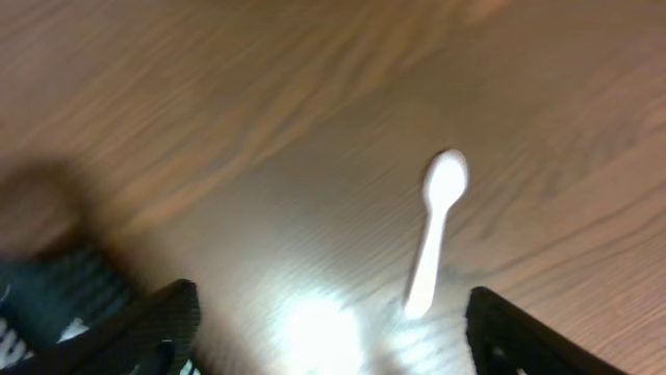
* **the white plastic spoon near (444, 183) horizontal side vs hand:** right
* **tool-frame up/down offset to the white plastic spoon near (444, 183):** down by 56 mm
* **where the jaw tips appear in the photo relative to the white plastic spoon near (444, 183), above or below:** below
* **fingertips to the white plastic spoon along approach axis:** 213 mm
